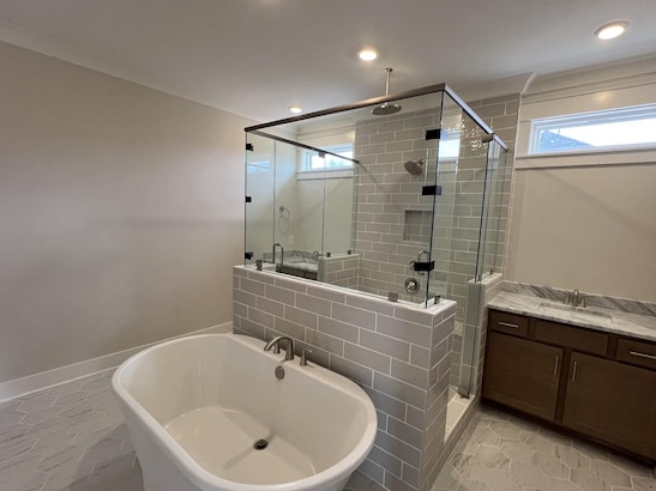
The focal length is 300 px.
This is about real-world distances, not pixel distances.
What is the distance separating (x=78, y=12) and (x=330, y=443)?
2974 mm

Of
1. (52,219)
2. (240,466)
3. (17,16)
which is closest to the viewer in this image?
(240,466)

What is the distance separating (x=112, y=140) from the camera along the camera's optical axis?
110 inches

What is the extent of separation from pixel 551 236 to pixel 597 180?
0.52 metres

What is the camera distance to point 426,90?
1589 millimetres

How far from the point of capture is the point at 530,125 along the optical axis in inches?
96.5

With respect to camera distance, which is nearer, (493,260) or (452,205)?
(452,205)

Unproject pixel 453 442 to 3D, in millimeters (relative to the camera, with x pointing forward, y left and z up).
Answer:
(1939, -854, -1326)

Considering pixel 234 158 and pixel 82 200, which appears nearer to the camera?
pixel 82 200

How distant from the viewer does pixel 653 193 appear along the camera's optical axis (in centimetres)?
199

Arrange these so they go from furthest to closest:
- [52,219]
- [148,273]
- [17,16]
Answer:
[148,273]
[52,219]
[17,16]

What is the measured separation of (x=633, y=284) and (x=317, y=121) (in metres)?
2.77

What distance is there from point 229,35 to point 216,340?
2.13 m

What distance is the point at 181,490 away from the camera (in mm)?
1287

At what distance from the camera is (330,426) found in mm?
1645

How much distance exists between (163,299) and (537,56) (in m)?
3.87

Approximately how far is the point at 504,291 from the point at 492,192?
2.98 feet

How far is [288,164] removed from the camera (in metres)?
3.29

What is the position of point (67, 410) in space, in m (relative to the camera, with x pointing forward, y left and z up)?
(2.38, 1.91, -1.23)

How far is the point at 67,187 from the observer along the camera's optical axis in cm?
261

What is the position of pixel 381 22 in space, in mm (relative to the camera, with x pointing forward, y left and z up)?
(1801, -331, 1322)

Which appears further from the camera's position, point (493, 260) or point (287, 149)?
point (287, 149)

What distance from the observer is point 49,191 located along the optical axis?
100.0 inches
